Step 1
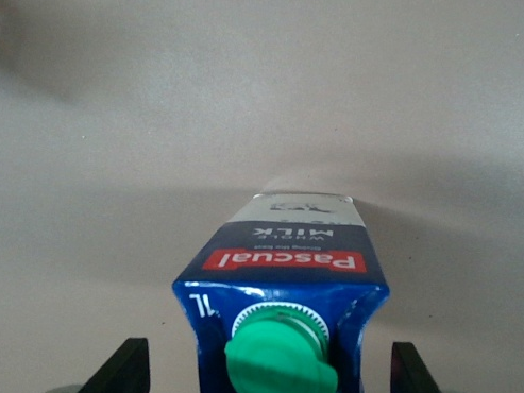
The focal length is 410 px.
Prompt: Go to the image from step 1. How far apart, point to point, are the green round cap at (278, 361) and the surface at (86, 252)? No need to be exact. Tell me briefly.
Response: Just about 268mm.

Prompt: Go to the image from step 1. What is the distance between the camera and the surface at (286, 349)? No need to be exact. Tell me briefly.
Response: 120mm or so.

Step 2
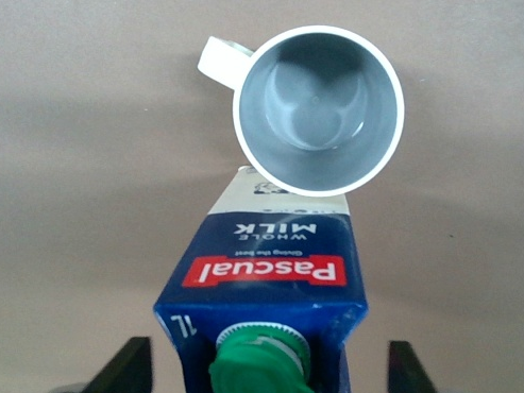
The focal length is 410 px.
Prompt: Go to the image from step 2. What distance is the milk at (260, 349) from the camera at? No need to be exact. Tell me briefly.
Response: 119mm from the camera.

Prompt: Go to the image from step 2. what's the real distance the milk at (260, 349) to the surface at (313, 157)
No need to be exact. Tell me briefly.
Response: About 179mm apart.

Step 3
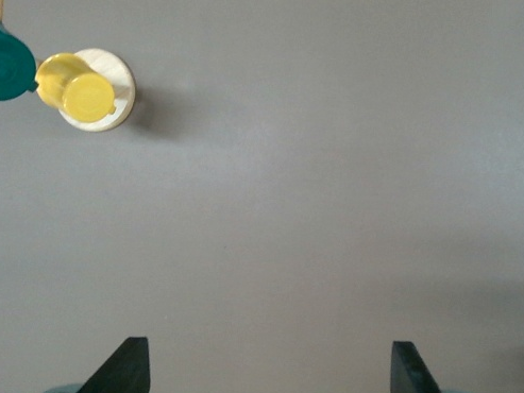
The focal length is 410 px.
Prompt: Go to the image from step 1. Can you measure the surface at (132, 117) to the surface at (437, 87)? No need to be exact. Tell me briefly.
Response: Around 228mm, point to point.

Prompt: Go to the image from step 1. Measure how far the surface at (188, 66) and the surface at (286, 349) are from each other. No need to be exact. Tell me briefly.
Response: Around 245mm.

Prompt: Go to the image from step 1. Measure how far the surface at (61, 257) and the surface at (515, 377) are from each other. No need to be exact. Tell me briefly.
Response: Roughly 385mm in a straight line.

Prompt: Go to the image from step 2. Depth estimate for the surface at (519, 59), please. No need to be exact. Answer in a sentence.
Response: The depth is 262mm.

